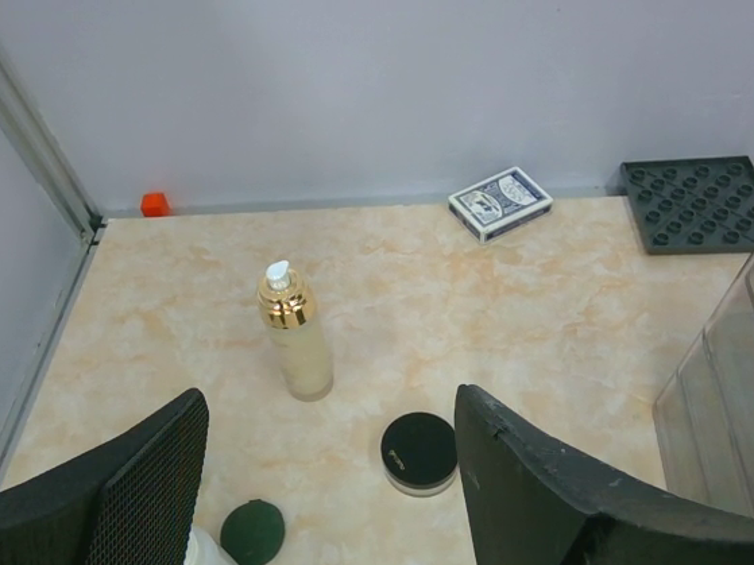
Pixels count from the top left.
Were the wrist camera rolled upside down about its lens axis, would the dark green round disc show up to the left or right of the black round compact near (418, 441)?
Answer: Right
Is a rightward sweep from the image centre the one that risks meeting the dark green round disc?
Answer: No
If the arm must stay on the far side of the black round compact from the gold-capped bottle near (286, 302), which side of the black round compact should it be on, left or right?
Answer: Right
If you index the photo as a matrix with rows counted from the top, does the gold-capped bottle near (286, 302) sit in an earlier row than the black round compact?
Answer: Yes
